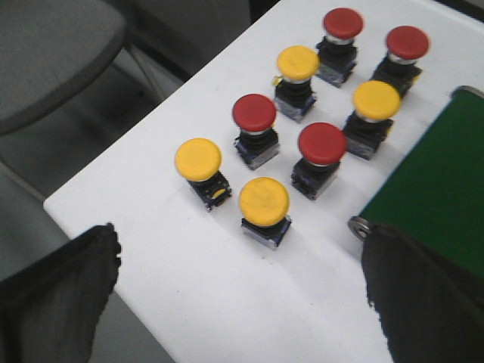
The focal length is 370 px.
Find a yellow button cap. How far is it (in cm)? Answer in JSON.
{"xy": [375, 98], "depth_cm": 30.7}
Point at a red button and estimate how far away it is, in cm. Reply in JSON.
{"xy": [321, 144], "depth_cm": 29.2}
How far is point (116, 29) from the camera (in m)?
0.918
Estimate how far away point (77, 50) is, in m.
0.889
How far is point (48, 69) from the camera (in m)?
0.864
